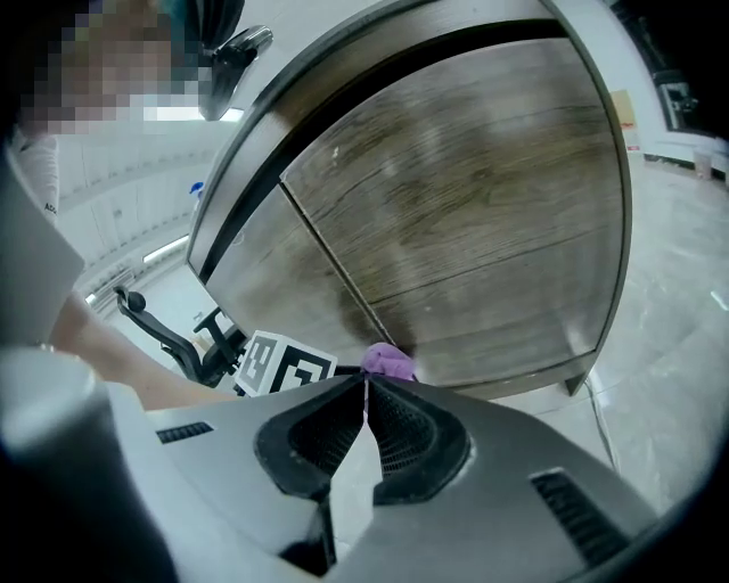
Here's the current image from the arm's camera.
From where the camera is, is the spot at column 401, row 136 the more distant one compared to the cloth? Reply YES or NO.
NO.
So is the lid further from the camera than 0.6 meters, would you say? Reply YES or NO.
This photo doesn't show any lid.
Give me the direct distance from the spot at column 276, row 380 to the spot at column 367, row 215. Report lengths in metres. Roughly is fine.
0.18 meters.
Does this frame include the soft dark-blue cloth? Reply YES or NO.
NO.
